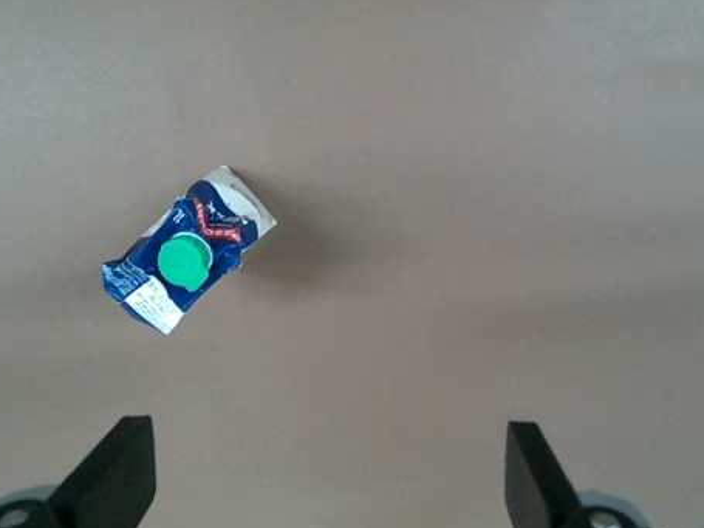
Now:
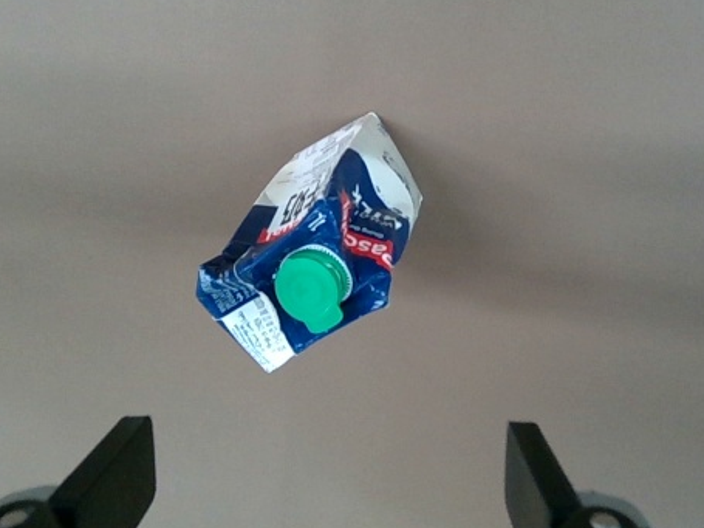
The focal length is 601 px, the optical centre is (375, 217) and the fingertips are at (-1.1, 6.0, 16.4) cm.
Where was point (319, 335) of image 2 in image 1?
[196, 293]
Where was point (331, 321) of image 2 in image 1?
[201, 279]
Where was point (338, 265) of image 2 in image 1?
[199, 241]
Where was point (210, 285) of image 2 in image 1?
[112, 274]
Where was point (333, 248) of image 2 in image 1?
[194, 231]
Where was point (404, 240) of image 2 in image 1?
[254, 235]
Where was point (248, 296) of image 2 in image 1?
[141, 281]
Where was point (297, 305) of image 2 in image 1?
[176, 275]
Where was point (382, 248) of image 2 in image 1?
[232, 231]
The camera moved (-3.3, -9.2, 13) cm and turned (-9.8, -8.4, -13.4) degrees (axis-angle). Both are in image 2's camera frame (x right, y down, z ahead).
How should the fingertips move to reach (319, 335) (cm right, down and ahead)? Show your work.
In image 1: (196, 293)
Lens distortion: small
Corrected for the turn = (196, 293) rotated by (9.8, 8.4, 13.4) degrees = (288, 158)
Shift in y = 158 - 335 = -177 px
Pixels from centre = 158 - 217 = -59 px
Depth = (focal length * move down - pixels from centre * move ahead) / shift = (601 * (-9.2) - (-59) * 13) / (-177) = (-5529.2 - (-767)) / (-177) = -4762.2 / (-177) = 26.9 cm
Right of the camera = (x - centre x) * depth / focal length = (319 - 375) * 26.9 / 601 = -2.5 cm
Down from the camera = (y - centre y) * depth / focal length = (335 - 217) * 26.9 / 601 = 5.3 cm
Offset = (right, down, depth) - fingertips = (-2.5, 5.3, 26.9) - (-1.1, 6.0, 16.4) = (-1.4, -0.7, 10.5) cm
Would the fingertips close on that exact spot? no
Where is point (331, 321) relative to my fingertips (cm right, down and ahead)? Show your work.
In image 1: (201, 279)
Lens distortion: small
Corrected for the turn = (201, 279) rotated by (9.8, 8.4, 13.4) degrees = (295, 146)
Shift in y = 146 - 321 = -175 px
Pixels from centre = 146 - 217 = -71 px
Depth = (focal length * move down - pixels from centre * move ahead) / shift = (601 * (-9.2) - (-71) * 13) / (-175) = (-5529.2 - (-923)) / (-175) = -4606.2 / (-175) = 26.3 cm
Right of the camera = (x - centre x) * depth / focal length = (331 - 375) * 26.3 / 601 = -1.9 cm
Down from the camera = (y - centre y) * depth / focal length = (321 - 217) * 26.3 / 601 = 4.6 cm
Offset = (right, down, depth) - fingertips = (-1.9, 4.6, 26.3) - (-1.1, 6.0, 16.4) = (-0.8, -1.4, 9.9) cm
Would the fingertips close on that exact spot? no
